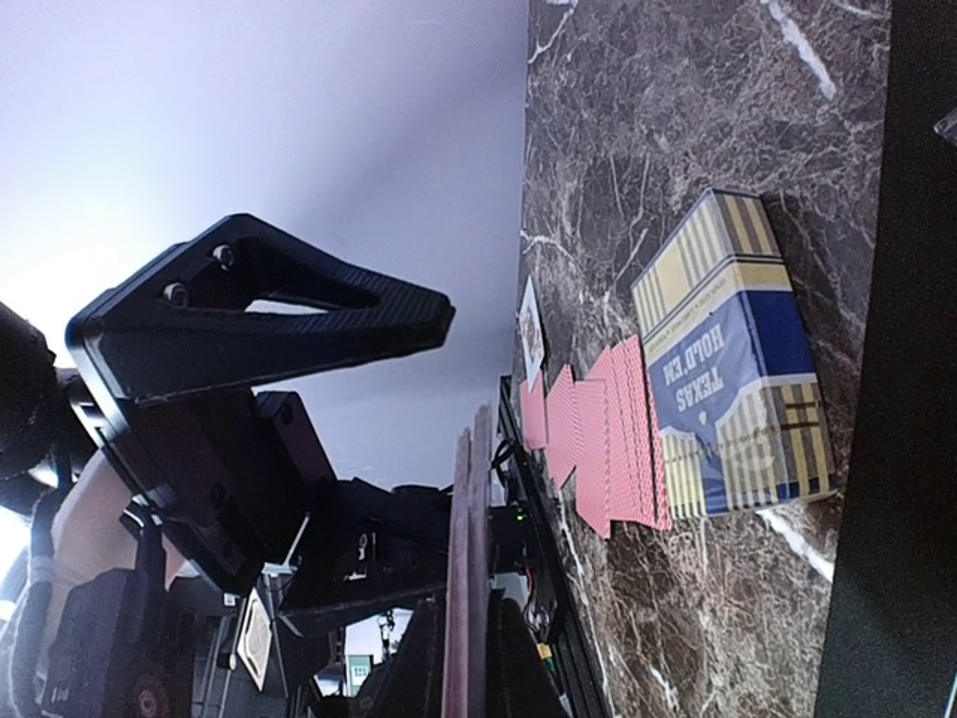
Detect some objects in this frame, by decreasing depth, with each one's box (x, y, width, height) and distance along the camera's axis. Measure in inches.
- red playing card: [546, 365, 37, 124], 13.9 in
- red playing card: [574, 380, 36, 158], 11.5 in
- red playing card: [612, 337, 61, 193], 8.6 in
- Texas Hold'em card box: [633, 190, 203, 329], 4.9 in

